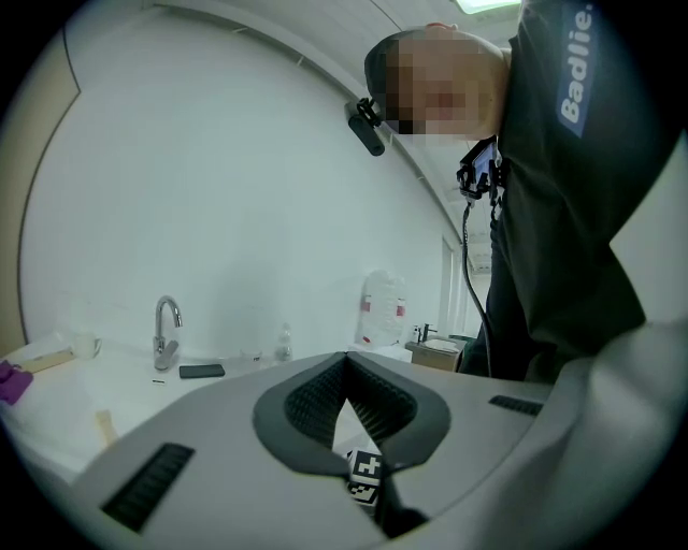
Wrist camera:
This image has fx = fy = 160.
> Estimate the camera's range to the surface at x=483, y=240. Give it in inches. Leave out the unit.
124.5
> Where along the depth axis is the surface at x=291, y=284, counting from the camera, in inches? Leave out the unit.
29.0
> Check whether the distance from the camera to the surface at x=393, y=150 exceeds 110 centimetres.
Yes.
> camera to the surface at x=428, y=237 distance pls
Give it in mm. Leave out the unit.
2049
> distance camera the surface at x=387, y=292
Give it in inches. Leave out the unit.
38.0
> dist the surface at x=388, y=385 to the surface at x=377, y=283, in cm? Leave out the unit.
96.2
